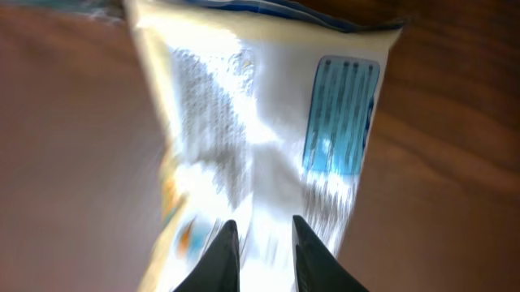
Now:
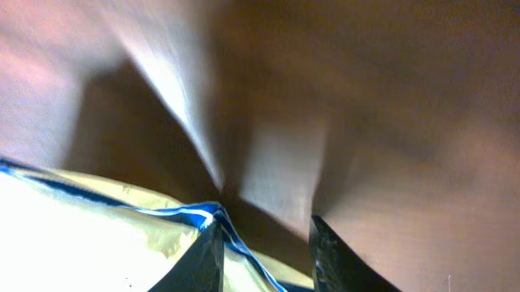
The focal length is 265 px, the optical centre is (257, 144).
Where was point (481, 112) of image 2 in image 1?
[471, 150]
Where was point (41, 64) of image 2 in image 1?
[268, 123]
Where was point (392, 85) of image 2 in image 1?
[424, 136]
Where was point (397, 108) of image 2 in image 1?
[428, 147]
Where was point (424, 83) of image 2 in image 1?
[439, 135]
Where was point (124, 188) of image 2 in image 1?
[285, 187]
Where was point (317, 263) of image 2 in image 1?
on the gripper
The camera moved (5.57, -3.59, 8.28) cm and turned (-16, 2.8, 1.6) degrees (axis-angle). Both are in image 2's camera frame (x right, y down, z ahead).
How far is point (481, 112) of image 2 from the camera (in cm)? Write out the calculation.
Match in image 1: (471, 150)
Lens distortion: small
With the camera's turn undone = (471, 150) rotated by (16, -2.8, -1.6) degrees = (457, 70)
Shift in y = 70 - 112 = -42 px
Pixels from centre = 70 - 144 = -74 px
Depth = (focal length * move down - pixels from centre * move ahead) / shift = (265 * (-3.59) - (-74) * 8.28) / (-42) = (-951.35 - (-612.72)) / (-42) = -338.63 / (-42) = 8.1 cm
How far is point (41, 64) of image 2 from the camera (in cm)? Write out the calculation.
Match in image 1: (268, 123)
Lens distortion: small
With the camera's turn undone = (268, 123) rotated by (16, -2.8, -1.6) degrees = (254, 45)
Shift in x = 254 - 41 = 213 px
Pixels from centre = 254 - 257 = -3 px
Depth = (focal length * move right - pixels from centre * move ahead) / shift = (265 * 5.57 - (-3) * 8.28) / 213 = (1476.05 - (-24.84)) / 213 = 1500.89 / 213 = 7.0 cm
